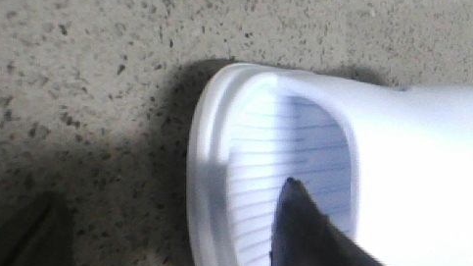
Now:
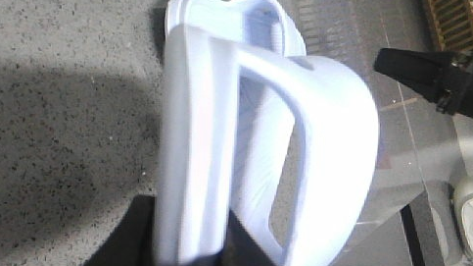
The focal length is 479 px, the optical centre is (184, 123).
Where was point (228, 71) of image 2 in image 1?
moved
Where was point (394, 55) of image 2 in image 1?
out of view
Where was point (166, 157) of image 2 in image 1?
moved
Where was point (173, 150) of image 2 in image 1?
moved
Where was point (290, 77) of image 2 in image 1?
moved
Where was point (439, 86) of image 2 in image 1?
out of view
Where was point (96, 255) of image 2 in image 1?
on the gripper
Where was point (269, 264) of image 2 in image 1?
on the gripper
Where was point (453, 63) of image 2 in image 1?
out of view
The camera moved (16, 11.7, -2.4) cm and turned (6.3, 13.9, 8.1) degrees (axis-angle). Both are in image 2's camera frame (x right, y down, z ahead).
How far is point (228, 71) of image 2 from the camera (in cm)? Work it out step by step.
In image 1: it moved, so can't triangulate
Depth: about 10.7 cm
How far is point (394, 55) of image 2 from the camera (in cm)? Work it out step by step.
In image 1: out of view, so can't triangulate
Depth: about 50.6 cm
